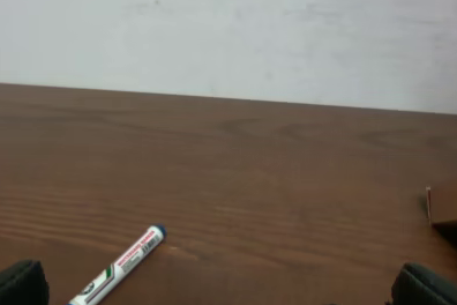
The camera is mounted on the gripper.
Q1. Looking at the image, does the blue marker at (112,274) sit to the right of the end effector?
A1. Nope.

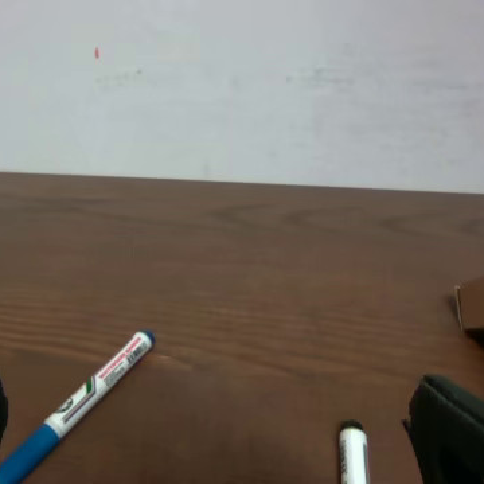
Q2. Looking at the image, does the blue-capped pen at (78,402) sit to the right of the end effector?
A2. Nope.

